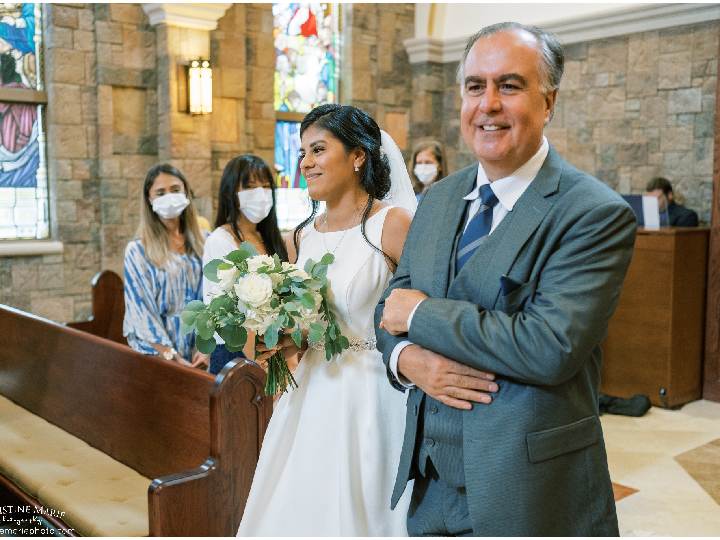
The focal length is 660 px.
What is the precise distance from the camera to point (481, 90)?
1301mm

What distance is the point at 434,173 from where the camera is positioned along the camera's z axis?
455 cm

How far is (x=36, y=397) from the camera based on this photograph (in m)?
3.37

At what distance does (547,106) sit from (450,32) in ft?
21.9

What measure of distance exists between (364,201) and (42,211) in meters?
4.37

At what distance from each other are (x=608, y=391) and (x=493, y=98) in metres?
4.23

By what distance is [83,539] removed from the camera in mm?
2176

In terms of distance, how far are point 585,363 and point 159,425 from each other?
5.71 feet

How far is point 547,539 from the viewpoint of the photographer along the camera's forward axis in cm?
125

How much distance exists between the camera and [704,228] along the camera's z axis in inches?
194

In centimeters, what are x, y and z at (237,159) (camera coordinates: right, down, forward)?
(-58, -53, 315)

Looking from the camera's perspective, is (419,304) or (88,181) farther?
(88,181)

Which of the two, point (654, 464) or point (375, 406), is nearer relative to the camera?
point (375, 406)

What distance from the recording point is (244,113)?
617 cm

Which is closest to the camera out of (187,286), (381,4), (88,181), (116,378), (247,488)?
(247,488)

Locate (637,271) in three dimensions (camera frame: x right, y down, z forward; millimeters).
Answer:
(2009, 13, 4821)

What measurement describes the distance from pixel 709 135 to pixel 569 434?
5079 millimetres

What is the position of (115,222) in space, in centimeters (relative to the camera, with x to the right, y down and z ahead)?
(-208, -40, 561)

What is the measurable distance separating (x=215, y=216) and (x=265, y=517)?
450 centimetres

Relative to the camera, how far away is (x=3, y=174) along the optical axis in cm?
524

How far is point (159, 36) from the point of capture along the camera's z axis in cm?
558

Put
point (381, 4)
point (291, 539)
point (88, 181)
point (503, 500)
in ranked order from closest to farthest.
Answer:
point (503, 500) < point (291, 539) < point (88, 181) < point (381, 4)
